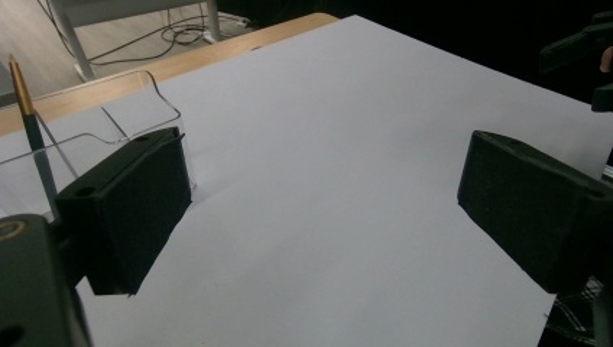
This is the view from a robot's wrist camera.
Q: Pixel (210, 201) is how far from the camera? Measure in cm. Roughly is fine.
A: 30 centimetres.
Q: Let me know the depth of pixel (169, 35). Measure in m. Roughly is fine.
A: 2.13 metres.
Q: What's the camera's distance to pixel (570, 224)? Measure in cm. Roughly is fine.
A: 6 centimetres.
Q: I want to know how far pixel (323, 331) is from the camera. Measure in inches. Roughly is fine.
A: 9 inches.
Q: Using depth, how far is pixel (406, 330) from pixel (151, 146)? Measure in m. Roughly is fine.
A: 0.23 metres.
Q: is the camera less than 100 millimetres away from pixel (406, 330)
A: No.
